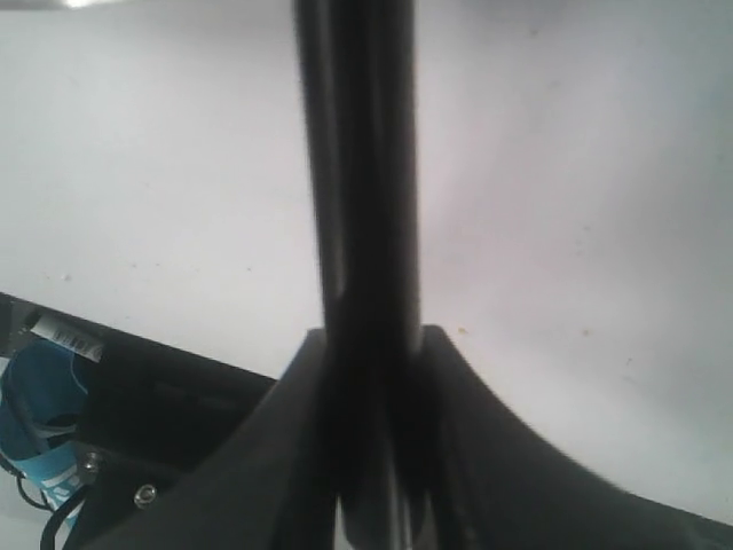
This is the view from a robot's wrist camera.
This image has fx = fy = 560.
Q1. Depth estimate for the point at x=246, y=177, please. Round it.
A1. about 12 centimetres

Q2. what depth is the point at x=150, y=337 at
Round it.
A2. about 18 centimetres

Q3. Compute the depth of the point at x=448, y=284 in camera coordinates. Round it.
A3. about 14 centimetres

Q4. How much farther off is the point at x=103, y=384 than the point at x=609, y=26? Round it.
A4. about 16 centimetres

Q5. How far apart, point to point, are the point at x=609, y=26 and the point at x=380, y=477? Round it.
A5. about 8 centimetres

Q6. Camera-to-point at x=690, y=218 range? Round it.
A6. about 11 centimetres

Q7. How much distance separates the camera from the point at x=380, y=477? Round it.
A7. about 10 centimetres

